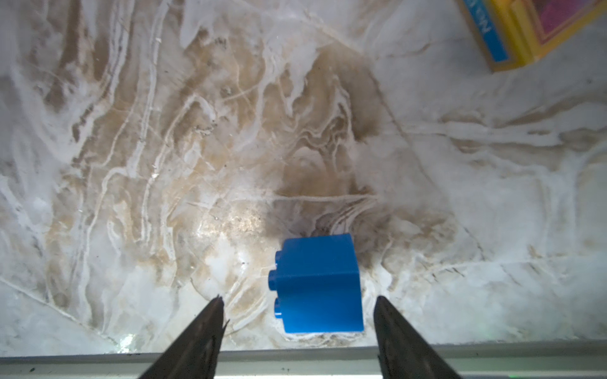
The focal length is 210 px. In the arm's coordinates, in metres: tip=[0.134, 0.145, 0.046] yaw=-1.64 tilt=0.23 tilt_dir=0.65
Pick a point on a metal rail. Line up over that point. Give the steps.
Metal rail: pixel (295, 357)
Going straight down, the gripper lands at: (298, 302)
Gap right in the image ~ -0.007 m
Gap up in the image ~ -0.081 m
Image right, in the arm's axes = (cos(yaw), sin(yaw)) = (cos(-1.64), sin(-1.64)) = (-0.069, -0.998)
Image up, in the arm's axes = (-sin(yaw), cos(yaw)) = (0.998, -0.069)
Move = gap right * image right + gap up * image up = -0.007 * (-0.069, -0.998) + (-0.081) * (0.998, -0.069) = (-0.080, 0.013) m
Goal = tip + move = (0.134, 0.145) + (-0.080, 0.013) = (0.054, 0.158) m
Distance to move = sqrt((-0.080)**2 + 0.013**2) = 0.081 m
Lined up before moving (within 0.02 m)? 0.081 >= 0.02, so no
